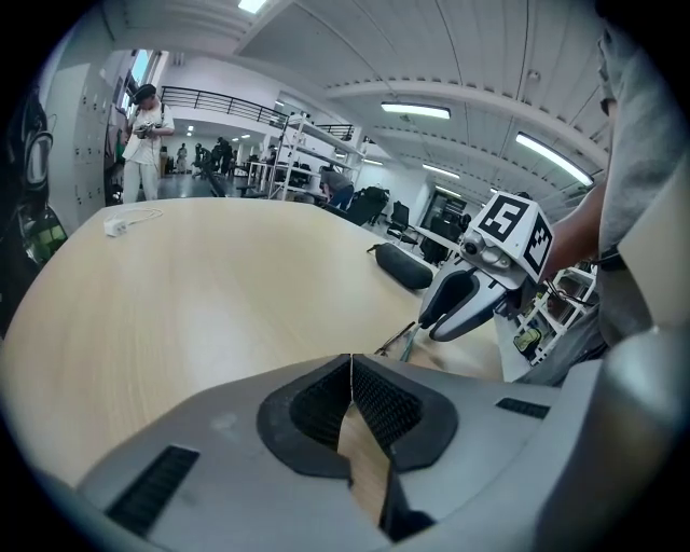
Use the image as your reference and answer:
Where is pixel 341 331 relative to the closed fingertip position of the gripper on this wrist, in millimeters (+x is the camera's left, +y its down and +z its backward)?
(14, 16, -83)

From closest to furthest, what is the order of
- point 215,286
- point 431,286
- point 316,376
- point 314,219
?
point 316,376, point 215,286, point 431,286, point 314,219

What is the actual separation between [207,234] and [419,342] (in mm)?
438

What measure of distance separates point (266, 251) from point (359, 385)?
283 millimetres

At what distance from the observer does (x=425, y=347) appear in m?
0.207

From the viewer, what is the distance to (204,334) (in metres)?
0.124

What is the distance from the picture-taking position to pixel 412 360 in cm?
18.2

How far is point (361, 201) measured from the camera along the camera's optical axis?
62.92 inches

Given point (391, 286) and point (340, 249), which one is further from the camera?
point (340, 249)

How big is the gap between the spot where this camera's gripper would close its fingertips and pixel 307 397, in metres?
0.054

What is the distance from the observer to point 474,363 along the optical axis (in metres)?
0.200

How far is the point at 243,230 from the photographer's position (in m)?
0.339

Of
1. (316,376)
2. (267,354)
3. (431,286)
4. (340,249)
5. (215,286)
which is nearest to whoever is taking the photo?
(316,376)

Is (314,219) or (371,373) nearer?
(371,373)

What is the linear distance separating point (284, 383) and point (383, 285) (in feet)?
0.930

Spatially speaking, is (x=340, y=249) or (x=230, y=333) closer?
(x=230, y=333)

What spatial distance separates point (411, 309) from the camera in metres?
0.281

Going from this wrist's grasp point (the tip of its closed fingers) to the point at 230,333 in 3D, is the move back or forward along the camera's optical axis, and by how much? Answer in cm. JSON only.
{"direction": "forward", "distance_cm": 2.8}

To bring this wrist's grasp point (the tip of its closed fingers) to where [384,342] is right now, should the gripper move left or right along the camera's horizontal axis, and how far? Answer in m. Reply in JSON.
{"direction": "right", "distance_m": 0.041}

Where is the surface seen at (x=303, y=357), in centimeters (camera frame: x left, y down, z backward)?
(4.2, 8.1, -14.8)

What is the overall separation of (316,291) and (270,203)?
61.2 centimetres

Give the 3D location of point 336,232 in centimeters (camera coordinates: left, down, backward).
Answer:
(3.2, -14.8, -54.8)

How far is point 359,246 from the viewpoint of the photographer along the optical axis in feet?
1.610

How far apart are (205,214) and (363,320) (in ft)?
1.625

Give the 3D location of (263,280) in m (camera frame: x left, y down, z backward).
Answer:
(0.121, 0.008, -0.223)

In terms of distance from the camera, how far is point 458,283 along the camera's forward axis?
0.204 meters

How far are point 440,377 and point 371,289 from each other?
0.235m
